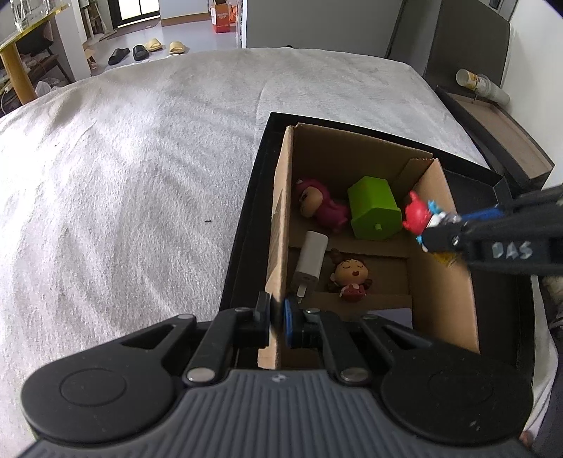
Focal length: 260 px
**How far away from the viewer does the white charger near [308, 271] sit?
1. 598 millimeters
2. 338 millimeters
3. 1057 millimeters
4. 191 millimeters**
4

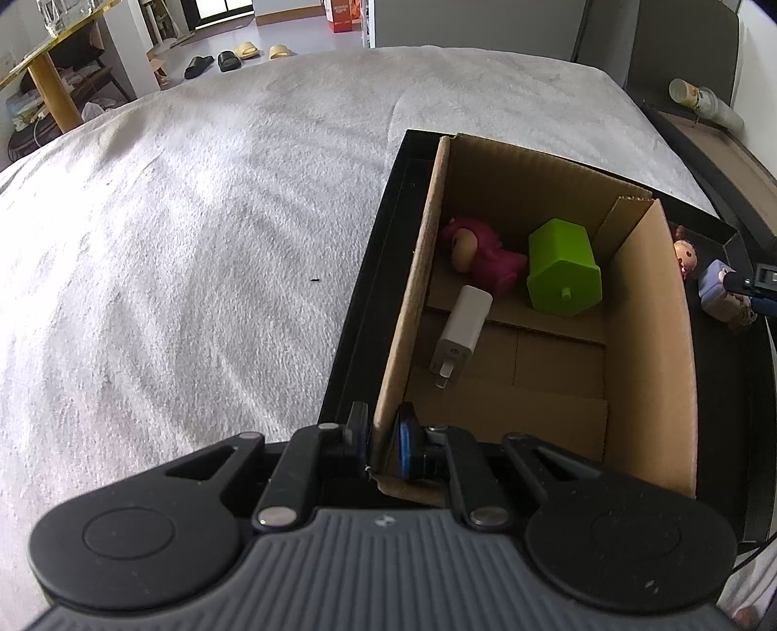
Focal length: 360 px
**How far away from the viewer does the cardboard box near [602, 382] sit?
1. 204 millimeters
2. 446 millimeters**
1

